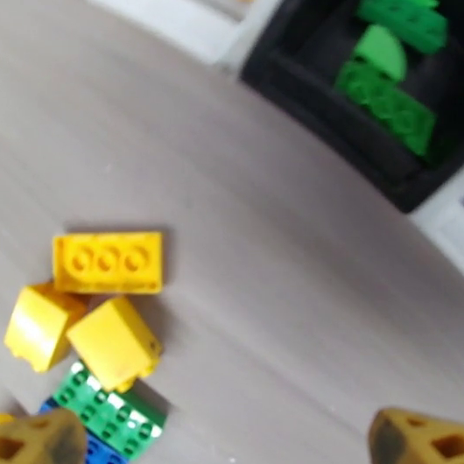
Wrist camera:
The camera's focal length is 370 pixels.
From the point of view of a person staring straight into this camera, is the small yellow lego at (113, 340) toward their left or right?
Right.
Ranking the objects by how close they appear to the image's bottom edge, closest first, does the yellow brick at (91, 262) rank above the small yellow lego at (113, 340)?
No.
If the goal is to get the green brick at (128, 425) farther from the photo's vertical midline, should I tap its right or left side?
Right.
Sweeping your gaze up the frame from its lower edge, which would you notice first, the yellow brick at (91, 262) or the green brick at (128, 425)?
The green brick.
